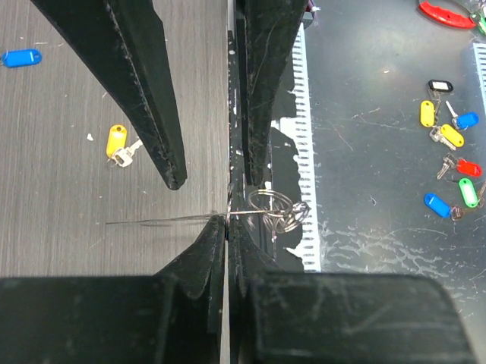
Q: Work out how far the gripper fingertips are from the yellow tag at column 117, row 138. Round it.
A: Around 34 cm.
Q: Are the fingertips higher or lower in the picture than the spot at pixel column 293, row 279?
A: Higher.
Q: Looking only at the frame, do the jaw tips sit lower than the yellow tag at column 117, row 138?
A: Yes.
